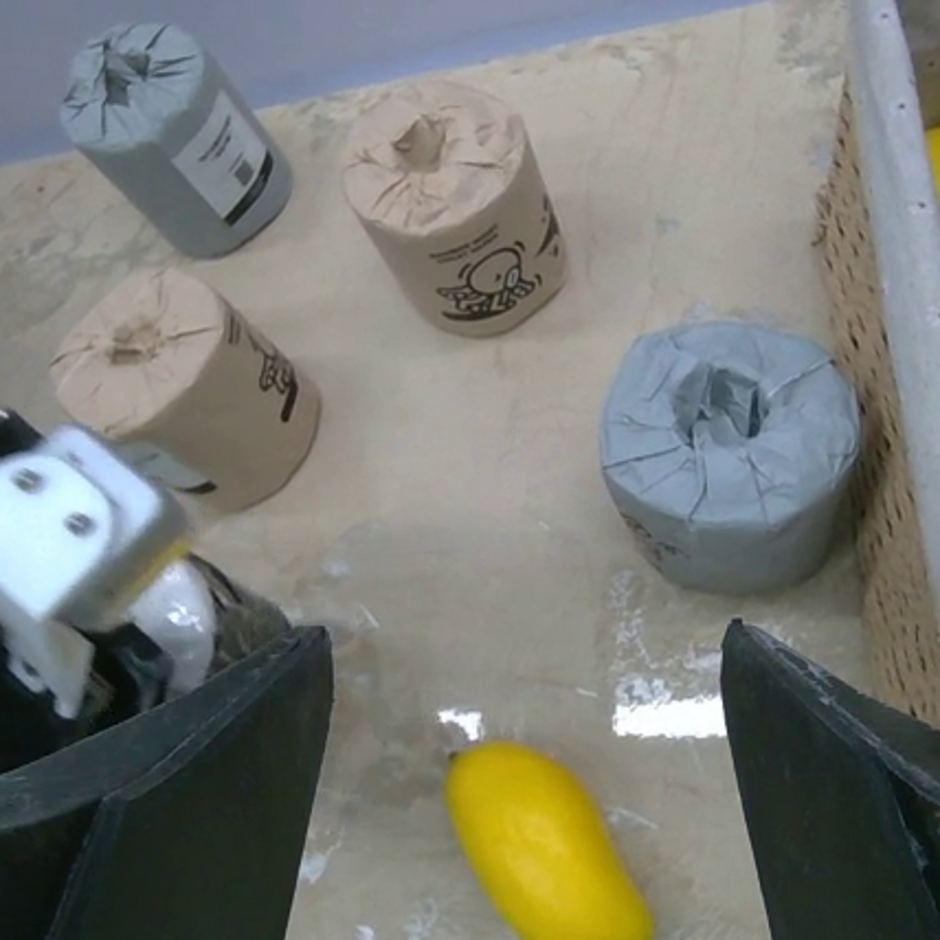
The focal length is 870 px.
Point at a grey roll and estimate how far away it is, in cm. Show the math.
Location: (159, 119)
Opposite edges: (119, 190), (229, 83)
Apparent size = √((229 − 119)² + (190 − 83)²) = 153 px
Actual size ≈ 10.1 cm
Depth = focal length × actual size / apparent size = 870 × 10.1 / 153 = 57.4 cm
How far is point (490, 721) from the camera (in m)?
0.466
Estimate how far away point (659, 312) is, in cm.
52.8
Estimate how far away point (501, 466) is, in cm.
51.7
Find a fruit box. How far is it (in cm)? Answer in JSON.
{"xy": [932, 64], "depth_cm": 40.3}
